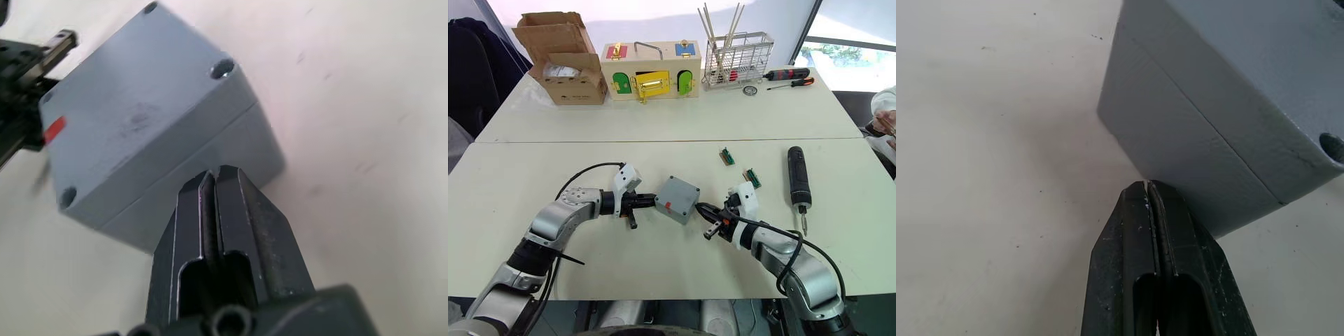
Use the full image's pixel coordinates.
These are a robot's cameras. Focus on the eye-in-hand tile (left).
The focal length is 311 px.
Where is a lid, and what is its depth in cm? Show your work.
Location: (133, 94)
Edge pixels: (54, 177), (211, 45)
Size in pixels = √((211 − 54)² + (177 − 45)²) = 205 px
True size ≈ 6.6 cm
Depth = focal length × true size ÷ size in pixels = 311 × 6.6 ÷ 205 = 10.0 cm
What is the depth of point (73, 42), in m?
0.207
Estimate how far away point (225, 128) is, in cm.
9.3
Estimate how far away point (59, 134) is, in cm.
11.4
